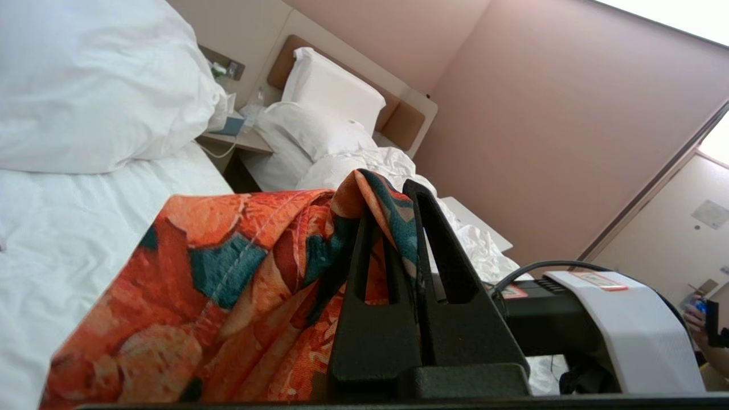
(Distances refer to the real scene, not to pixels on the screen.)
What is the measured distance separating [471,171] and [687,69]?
4.456 ft

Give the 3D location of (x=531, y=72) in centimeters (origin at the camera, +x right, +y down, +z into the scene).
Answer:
(116.9, -95.2, 255.2)

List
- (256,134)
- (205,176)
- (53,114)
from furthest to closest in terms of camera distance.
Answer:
(256,134) → (205,176) → (53,114)

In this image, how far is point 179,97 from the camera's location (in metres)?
0.98

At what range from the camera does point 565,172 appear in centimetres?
244.8

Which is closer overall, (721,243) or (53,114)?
(53,114)

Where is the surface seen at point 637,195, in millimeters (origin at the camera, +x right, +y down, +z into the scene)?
(1685, -82, 2242)

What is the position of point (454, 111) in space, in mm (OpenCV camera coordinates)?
(701, -758, 2866)

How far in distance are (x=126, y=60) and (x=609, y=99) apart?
2.58 metres

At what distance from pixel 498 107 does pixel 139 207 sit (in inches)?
98.59

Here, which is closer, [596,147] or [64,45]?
[64,45]

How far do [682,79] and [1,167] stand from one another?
9.738 ft

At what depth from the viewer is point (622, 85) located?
2.26 metres

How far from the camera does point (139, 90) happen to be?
2.762 ft

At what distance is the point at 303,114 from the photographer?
1703 millimetres

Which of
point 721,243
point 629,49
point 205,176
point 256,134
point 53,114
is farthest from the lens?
point 721,243

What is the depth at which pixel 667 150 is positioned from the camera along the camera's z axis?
2.16 meters

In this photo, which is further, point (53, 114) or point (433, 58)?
point (433, 58)

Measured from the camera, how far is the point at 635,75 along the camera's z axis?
7.301 ft

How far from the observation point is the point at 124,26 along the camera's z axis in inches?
33.03

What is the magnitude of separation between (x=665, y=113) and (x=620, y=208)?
60.1 cm

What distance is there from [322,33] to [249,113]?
67.8 centimetres

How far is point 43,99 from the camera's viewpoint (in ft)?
2.25
